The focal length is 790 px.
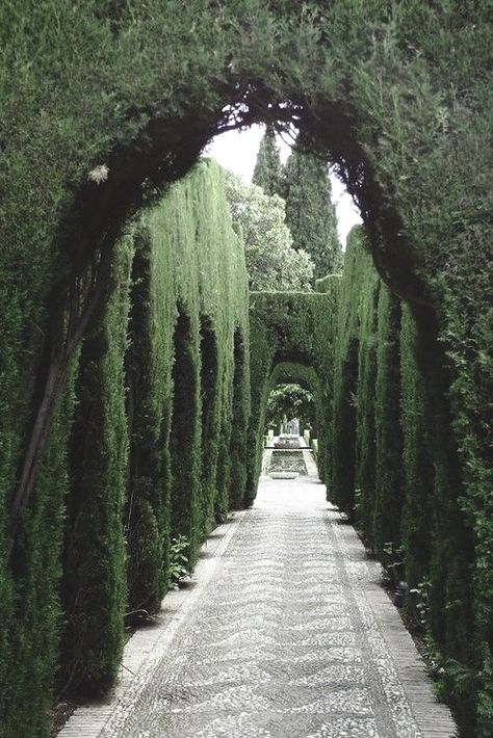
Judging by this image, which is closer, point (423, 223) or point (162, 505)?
point (423, 223)

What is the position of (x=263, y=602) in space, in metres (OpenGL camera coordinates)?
(0.18, -2.45, -8.28)

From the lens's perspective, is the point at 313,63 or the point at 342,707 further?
the point at 342,707

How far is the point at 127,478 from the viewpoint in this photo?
730cm

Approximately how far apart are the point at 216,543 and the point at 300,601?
476 centimetres

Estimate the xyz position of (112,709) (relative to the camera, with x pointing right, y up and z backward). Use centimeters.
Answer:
(-88, -224, -520)

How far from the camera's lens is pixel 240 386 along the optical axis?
1748 cm

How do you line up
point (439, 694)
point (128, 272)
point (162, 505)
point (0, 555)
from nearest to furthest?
point (0, 555), point (439, 694), point (128, 272), point (162, 505)

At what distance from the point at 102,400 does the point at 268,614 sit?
3.34 metres

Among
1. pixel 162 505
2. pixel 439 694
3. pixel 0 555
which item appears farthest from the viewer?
pixel 162 505

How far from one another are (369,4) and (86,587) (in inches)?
160

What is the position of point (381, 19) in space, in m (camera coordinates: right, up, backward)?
(0.59, 1.53, -3.46)

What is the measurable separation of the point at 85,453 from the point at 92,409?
31 cm

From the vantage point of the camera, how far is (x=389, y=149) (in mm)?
3312

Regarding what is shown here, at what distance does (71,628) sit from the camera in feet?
18.0

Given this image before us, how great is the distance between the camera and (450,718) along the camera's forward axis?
4.99 meters

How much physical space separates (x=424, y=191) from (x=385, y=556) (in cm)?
682

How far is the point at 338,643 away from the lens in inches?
267

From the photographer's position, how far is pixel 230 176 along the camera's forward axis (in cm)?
3438

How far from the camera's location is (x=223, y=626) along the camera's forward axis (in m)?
7.35

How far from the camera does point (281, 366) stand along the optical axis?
80.2ft

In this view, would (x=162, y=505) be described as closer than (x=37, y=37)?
No

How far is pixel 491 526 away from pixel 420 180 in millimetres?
1437
